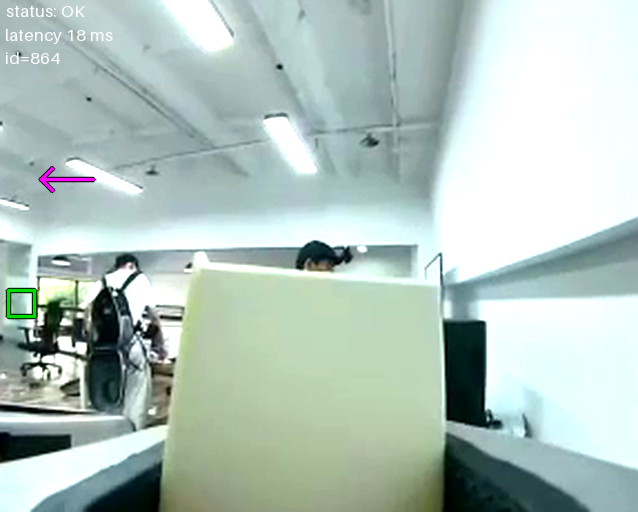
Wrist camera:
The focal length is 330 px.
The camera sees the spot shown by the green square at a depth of 465 cm.
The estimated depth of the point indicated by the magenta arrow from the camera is 480 cm.
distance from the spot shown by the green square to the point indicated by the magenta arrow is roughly 223 cm
